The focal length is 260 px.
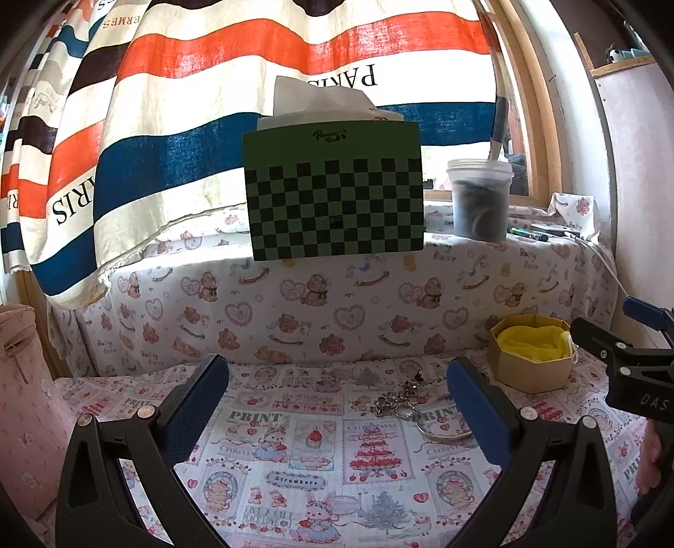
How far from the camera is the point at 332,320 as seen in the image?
0.297 m

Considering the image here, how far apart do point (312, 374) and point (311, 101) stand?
32.1 cm

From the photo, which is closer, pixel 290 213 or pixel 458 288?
pixel 290 213

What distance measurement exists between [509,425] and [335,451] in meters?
0.168

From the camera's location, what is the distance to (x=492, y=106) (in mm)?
238

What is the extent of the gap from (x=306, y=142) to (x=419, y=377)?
0.270m

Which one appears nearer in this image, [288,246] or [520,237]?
[288,246]

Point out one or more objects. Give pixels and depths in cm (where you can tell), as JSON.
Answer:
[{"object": "metal bangle", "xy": [442, 432]}, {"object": "striped towel", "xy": [169, 127], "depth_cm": 20.7}, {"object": "green checkered tissue box", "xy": [335, 198], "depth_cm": 23.3}, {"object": "plastic tub", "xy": [480, 200], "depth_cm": 27.4}, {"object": "pink bag", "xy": [21, 401]}]

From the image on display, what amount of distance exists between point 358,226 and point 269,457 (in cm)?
22.1

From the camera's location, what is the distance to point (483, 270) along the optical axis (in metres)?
0.279

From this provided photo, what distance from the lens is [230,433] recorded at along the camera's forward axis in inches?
7.68

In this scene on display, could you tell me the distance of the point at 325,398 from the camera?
0.247 m

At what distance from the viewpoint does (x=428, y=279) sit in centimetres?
28.1

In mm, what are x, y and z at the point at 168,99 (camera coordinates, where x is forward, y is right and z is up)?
(193, -189, 207)

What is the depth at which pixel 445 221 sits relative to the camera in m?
0.363

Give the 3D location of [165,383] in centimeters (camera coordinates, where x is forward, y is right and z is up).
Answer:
(27.1, -22.4, -13.5)

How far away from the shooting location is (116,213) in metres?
0.164

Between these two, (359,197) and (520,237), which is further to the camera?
(520,237)
